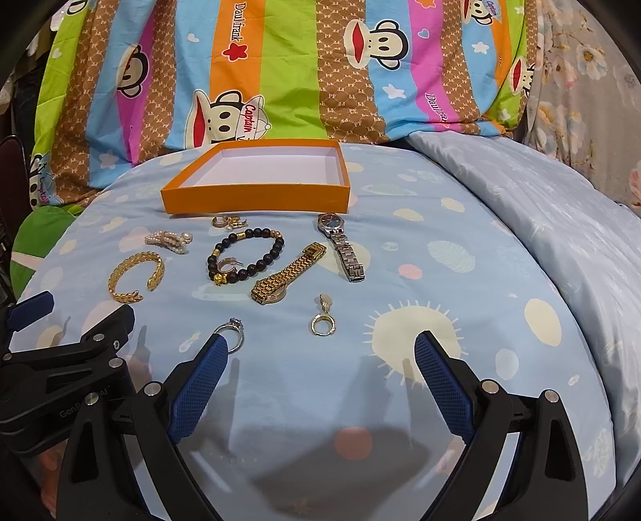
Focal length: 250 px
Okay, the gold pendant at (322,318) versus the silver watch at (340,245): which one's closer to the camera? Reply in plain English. The nearer one is the gold pendant.
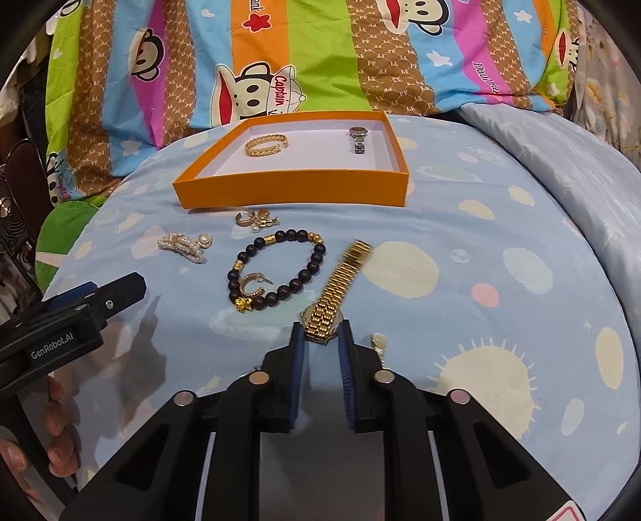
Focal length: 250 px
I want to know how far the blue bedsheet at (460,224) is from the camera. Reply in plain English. Its depth is about 17.4 centimetres.
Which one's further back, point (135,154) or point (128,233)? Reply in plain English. Point (135,154) sits farther back.
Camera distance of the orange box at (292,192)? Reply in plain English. Approximately 19.0 centimetres.
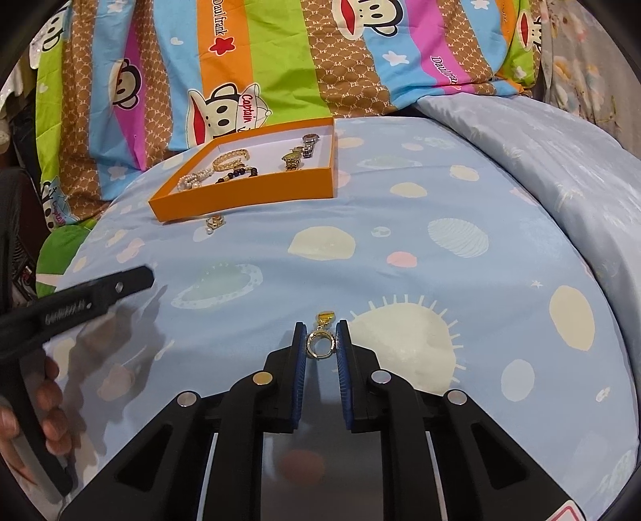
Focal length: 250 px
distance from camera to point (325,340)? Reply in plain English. Estimated at 13.1 centimetres.
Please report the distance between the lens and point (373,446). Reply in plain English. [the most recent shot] Close to 9.1 centimetres.
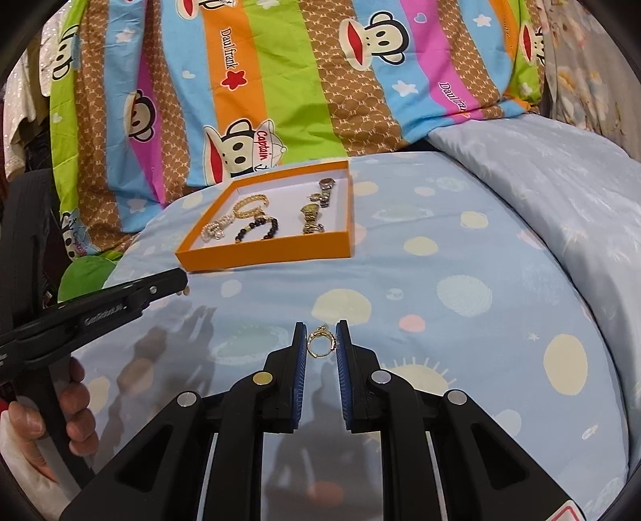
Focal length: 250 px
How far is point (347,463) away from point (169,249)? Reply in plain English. It's about 37.6 centimetres.
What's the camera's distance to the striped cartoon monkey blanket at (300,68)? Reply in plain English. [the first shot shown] Roughly 47.4 centimetres.
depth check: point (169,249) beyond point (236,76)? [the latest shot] no
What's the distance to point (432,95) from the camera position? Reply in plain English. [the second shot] It's roughly 36.2 centimetres from the lens.
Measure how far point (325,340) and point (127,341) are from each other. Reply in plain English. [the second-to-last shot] It comes to 15.7 centimetres.
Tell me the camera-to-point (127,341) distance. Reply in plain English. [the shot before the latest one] About 14.5 centimetres.
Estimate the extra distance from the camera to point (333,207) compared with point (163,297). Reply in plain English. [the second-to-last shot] Point (333,207) sits 4.0 centimetres further back.
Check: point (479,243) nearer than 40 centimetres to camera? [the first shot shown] yes
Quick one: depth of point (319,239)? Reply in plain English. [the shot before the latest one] 18.5 centimetres, roughly.
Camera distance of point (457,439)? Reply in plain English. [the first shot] The camera is 9.9 centimetres from point (457,439).
